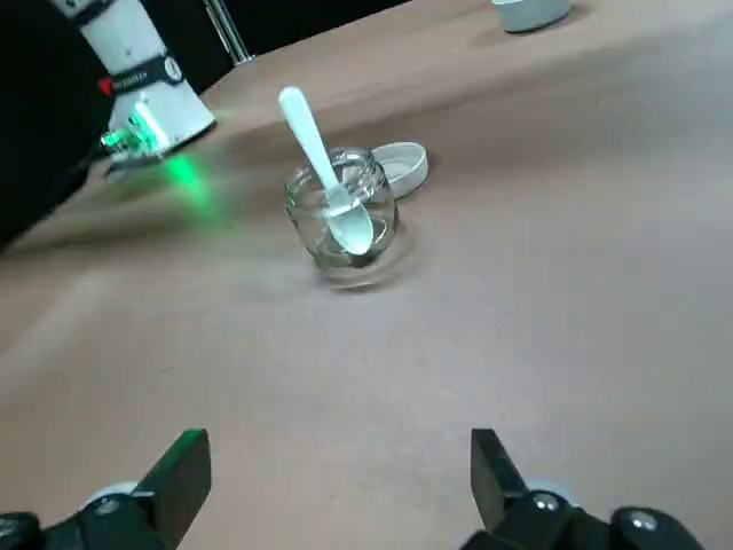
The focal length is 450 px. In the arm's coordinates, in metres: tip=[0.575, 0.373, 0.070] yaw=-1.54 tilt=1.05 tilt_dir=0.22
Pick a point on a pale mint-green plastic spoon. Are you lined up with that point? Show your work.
Pale mint-green plastic spoon: pixel (323, 171)
Where the gripper would land if lowered vertically: (397, 515)
Error right in the picture ≈ -0.024 m
Error up in the picture ≈ 0.221 m
Picture right, in the arm's axes = (cos(yaw), sin(yaw)) = (cos(-1.54), sin(-1.54)) = (0.031, -1.000)
Picture up, in the arm's axes = (-sin(yaw), cos(yaw)) = (1.000, 0.031)
Move = error right × picture right + error up × picture up = -0.024 × (0.031, -1.000) + 0.221 × (1.000, 0.031) = (0.220, 0.031) m
Target = tip + move = (0.575, 0.373) + (0.220, 0.031) = (0.795, 0.404) m
Length of the move = √(0.220² + 0.031²) = 0.222 m
Lined up (within 0.02 m)? 0.222 ≥ 0.02, so no
